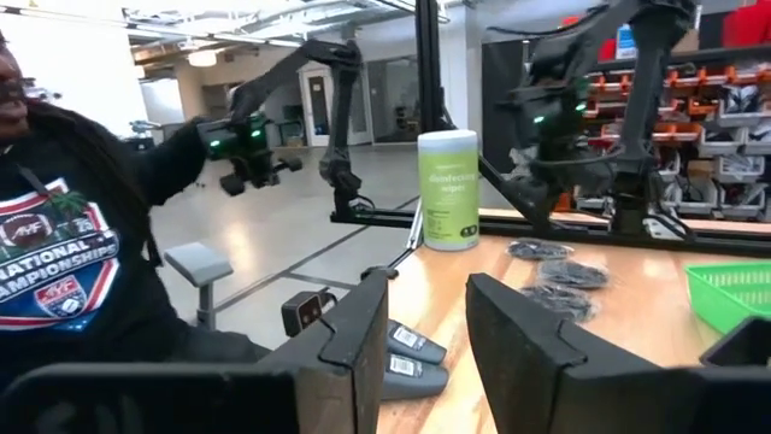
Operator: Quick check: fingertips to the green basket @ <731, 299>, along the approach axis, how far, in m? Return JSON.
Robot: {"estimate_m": 0.244}
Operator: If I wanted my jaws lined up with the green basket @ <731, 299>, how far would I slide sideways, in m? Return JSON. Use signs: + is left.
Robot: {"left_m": -0.340}
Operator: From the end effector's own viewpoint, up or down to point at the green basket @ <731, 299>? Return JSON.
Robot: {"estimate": "down"}
